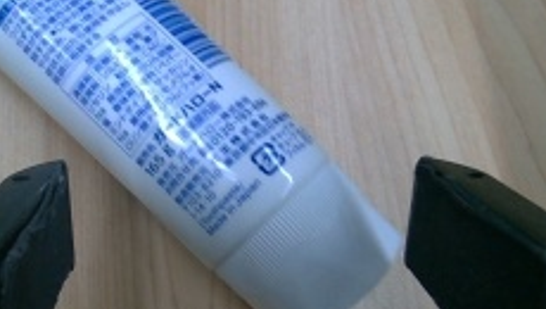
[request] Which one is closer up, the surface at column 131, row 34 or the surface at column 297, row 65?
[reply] the surface at column 131, row 34
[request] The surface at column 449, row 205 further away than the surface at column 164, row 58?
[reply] no
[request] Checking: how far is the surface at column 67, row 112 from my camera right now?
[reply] roughly 0.117 metres
